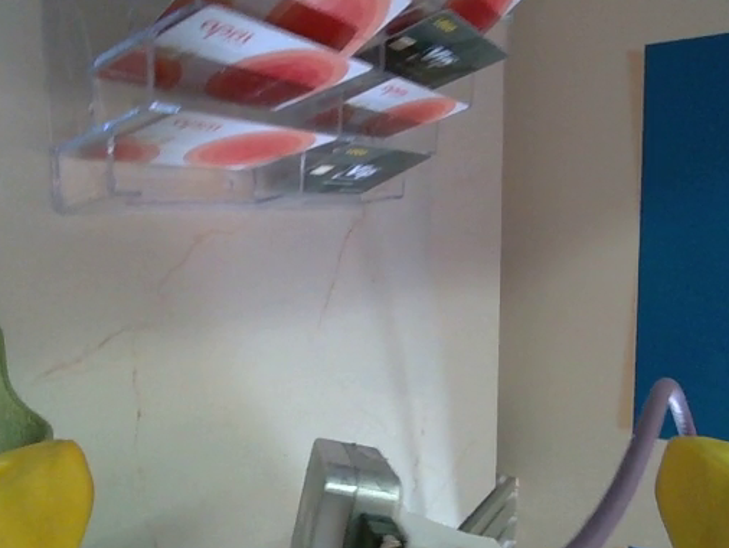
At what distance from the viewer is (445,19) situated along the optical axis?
23.6cm

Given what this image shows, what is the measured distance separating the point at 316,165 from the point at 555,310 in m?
0.464

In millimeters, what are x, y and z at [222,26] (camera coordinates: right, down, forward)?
(-41, -72, 162)

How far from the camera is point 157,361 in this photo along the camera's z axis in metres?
0.233

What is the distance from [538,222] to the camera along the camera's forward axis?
0.657m

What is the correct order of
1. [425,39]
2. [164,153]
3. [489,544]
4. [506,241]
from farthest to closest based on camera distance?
1. [506,241]
2. [425,39]
3. [164,153]
4. [489,544]

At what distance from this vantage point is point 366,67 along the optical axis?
218 mm

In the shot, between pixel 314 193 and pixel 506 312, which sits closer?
pixel 314 193

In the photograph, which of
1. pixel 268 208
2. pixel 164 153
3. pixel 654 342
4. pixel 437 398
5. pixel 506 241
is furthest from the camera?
pixel 506 241

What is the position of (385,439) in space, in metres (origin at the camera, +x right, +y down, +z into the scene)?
(0.015, 0.115, 0.401)

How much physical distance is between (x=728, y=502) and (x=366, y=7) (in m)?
0.184

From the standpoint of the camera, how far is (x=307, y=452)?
32.4 cm

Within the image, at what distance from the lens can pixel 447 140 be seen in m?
0.470

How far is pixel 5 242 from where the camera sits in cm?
18.0

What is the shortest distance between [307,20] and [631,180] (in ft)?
1.689

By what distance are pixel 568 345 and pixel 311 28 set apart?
542 millimetres

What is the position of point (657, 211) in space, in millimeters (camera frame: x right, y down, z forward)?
(310, -66, 595)

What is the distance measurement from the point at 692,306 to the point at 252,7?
0.567 meters

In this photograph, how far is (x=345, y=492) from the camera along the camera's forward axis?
0.153 m

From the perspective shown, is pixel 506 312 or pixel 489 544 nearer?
pixel 489 544

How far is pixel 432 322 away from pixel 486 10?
0.253 meters

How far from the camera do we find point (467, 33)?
0.256 meters

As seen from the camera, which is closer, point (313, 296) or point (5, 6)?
point (5, 6)
